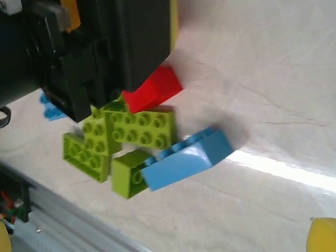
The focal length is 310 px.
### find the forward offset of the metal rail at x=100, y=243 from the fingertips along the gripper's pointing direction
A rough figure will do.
Roughly 19 centimeters.

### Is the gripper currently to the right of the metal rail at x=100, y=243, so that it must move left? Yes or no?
Yes.

